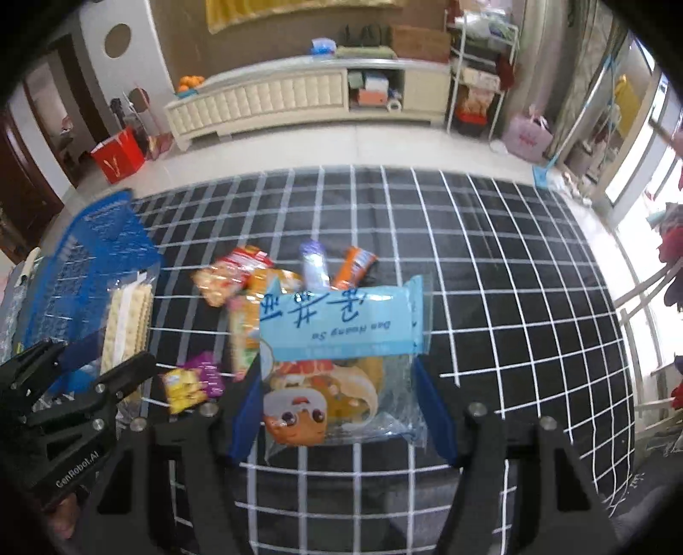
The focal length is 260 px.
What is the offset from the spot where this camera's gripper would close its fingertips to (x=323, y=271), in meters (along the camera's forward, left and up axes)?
(0.154, 0.023, 0.056)

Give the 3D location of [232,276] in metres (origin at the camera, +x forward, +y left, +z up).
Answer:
(0.290, 0.130, 0.016)

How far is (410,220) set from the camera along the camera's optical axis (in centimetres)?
34.2

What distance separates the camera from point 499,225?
335 millimetres

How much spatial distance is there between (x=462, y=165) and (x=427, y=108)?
0.466 m

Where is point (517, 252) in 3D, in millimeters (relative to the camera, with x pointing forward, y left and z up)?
(310, -248, 53)

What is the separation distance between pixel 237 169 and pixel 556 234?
4.347ft

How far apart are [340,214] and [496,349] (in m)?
0.262

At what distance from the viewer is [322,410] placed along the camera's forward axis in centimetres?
9.9

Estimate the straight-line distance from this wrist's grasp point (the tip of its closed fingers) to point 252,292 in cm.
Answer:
17.6

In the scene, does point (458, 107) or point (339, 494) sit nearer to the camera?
point (339, 494)

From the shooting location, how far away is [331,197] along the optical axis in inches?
14.58

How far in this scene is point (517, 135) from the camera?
1078mm

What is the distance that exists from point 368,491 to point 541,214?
0.478 m

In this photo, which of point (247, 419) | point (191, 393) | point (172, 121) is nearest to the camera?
point (247, 419)

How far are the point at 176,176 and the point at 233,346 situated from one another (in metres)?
1.483

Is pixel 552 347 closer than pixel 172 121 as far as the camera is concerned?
Yes

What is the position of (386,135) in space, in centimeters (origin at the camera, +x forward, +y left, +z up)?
(123.2, -23.5, 83.3)

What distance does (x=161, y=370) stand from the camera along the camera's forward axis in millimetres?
248

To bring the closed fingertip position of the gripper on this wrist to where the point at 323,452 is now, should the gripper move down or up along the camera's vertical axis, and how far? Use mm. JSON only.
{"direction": "down", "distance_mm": 114}

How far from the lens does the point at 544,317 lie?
260mm

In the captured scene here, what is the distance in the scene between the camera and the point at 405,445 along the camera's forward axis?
20.8 centimetres

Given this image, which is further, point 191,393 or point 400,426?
point 191,393

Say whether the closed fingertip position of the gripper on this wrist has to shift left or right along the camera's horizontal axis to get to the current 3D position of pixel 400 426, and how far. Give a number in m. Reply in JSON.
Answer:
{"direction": "right", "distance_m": 0.024}

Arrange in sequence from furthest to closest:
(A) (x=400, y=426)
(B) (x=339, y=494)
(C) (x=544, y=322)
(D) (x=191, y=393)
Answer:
1. (C) (x=544, y=322)
2. (D) (x=191, y=393)
3. (B) (x=339, y=494)
4. (A) (x=400, y=426)

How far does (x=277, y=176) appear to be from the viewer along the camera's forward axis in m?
0.405

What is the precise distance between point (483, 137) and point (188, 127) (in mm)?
1847
